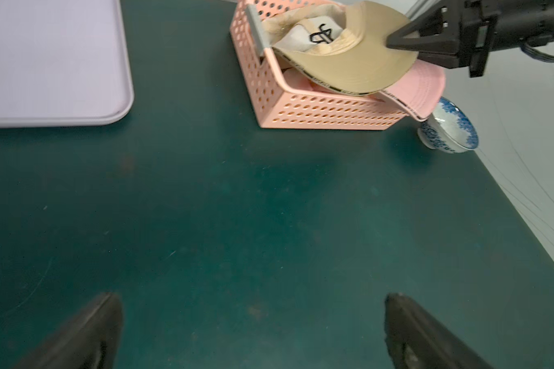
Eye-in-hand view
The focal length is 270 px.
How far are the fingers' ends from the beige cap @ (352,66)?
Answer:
302 millimetres.
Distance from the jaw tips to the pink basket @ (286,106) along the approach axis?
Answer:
265 millimetres.
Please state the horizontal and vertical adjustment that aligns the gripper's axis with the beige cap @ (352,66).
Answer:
Right 121 millimetres / up 28 millimetres.
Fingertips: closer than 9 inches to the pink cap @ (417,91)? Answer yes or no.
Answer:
No.
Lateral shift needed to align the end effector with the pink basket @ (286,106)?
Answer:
Right 44 millimetres.
